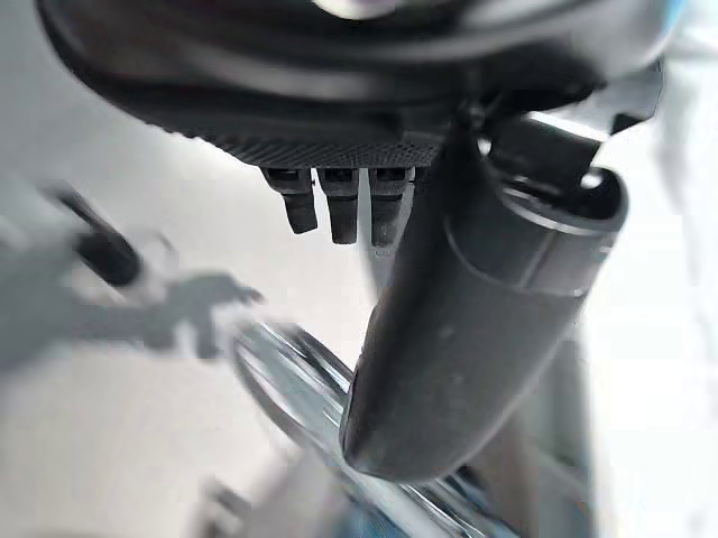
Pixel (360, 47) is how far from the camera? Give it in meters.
Roughly 0.041 m
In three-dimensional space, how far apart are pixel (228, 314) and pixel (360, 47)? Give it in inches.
Roughly 26.6 in
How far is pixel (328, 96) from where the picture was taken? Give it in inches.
Roughly 1.9 in
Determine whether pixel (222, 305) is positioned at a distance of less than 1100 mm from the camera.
Yes
